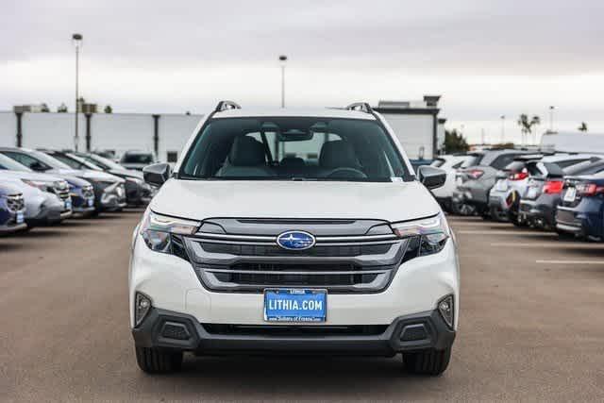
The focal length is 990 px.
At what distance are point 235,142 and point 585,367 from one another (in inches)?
116

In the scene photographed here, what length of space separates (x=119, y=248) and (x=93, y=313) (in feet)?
22.1

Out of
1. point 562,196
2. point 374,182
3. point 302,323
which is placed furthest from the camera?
point 562,196

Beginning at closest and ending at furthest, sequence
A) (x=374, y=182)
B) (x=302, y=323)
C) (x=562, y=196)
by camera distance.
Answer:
(x=302, y=323), (x=374, y=182), (x=562, y=196)

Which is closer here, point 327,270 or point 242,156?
point 327,270

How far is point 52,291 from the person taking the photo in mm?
10391

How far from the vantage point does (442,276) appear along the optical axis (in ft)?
18.9

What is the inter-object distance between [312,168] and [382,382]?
1815 millimetres

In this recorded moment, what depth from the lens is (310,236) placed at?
18.3 feet

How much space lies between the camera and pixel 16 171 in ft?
61.4

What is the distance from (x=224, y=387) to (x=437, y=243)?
5.13ft

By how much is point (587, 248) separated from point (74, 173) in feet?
40.0

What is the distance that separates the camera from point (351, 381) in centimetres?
625

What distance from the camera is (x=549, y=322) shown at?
28.4 ft

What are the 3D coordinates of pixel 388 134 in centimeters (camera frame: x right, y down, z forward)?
(64, -50, 739)

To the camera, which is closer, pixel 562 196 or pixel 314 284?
pixel 314 284

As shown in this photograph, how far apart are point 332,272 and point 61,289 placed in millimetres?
5665

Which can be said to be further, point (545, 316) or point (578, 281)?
point (578, 281)

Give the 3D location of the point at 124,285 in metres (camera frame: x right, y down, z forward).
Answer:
(-1.93, 0.91, 10.77)

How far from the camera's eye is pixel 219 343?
5566 mm

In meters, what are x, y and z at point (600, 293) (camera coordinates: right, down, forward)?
(3.23, 0.99, 10.76)

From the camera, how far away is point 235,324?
5.54 m

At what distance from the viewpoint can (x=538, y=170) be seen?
18.4 metres
